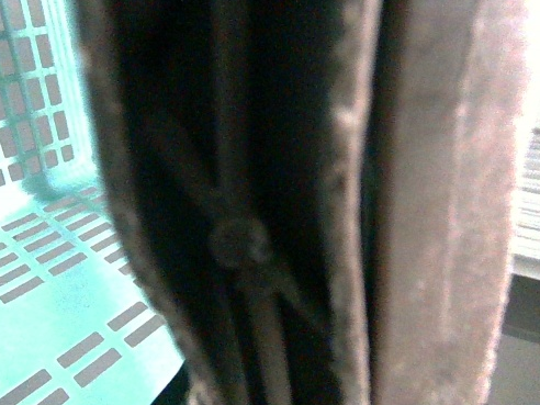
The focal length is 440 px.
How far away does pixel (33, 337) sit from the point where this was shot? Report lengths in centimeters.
That's 22.1 cm.
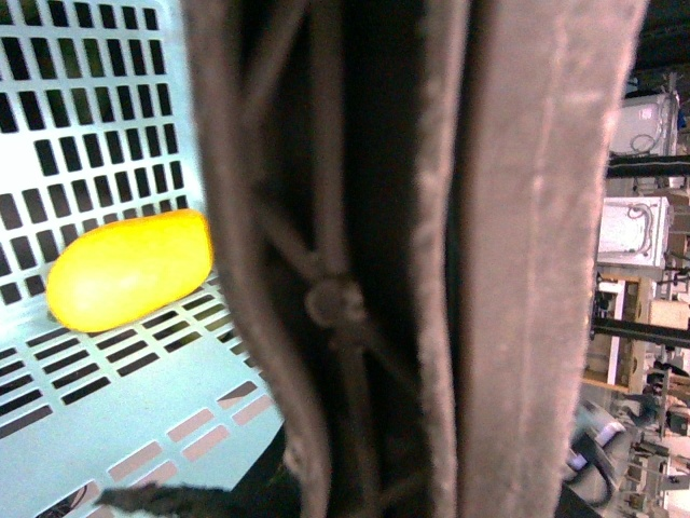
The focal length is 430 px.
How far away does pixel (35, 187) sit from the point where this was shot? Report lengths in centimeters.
That's 25.5 cm.
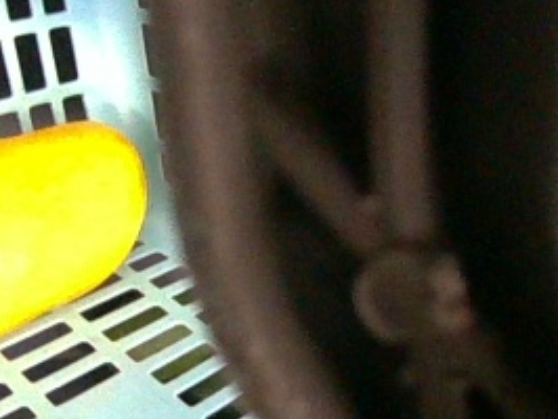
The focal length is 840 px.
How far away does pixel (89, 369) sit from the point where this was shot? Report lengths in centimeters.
That's 28.9 cm.
